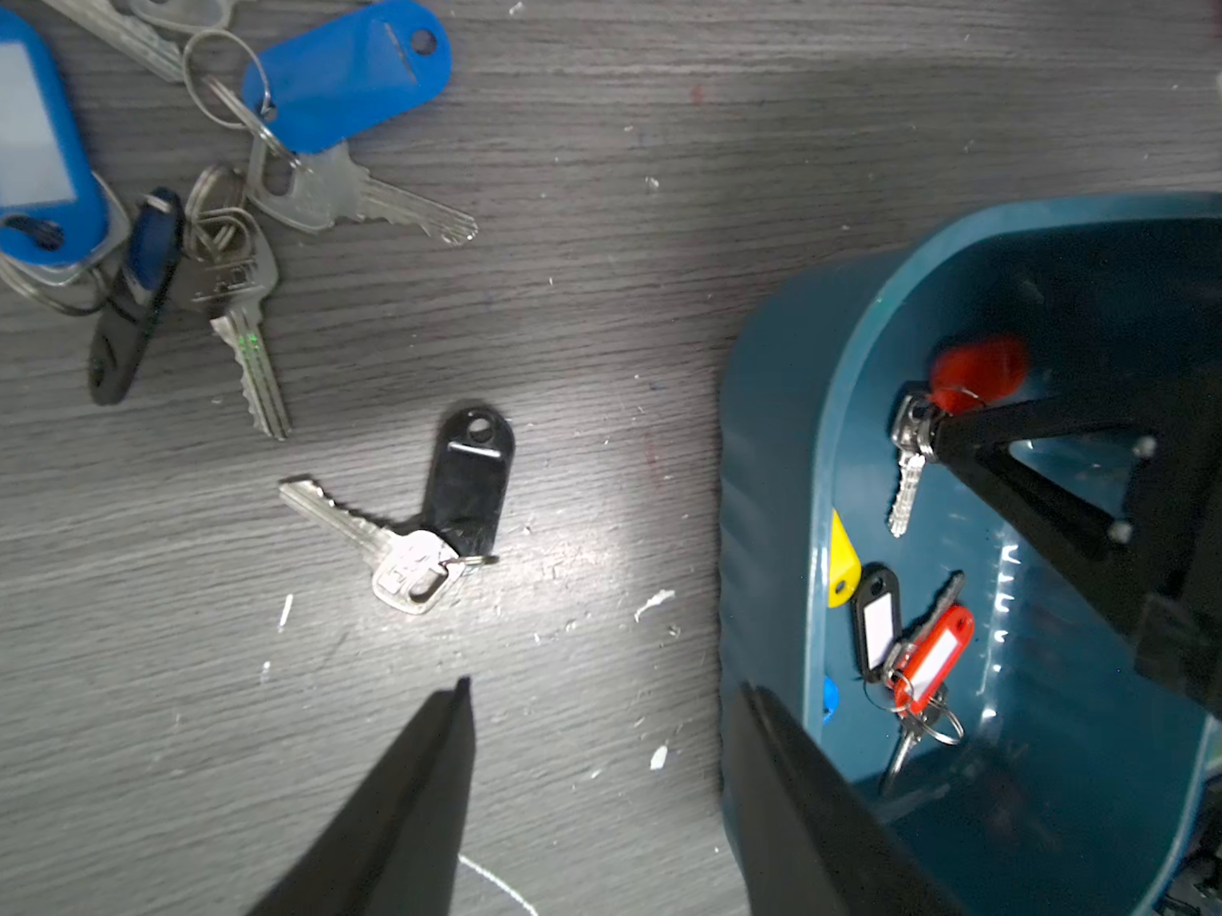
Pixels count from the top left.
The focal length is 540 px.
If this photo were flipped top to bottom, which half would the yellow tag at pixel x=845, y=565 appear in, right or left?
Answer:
right
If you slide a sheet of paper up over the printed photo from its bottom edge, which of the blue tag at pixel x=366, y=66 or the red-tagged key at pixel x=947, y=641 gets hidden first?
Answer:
the red-tagged key
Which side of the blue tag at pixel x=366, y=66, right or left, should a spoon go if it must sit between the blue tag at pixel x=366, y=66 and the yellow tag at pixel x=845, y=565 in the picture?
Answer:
right
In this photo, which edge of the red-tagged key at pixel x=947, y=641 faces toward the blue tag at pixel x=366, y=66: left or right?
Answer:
left
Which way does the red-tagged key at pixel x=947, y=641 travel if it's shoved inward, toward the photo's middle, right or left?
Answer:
left
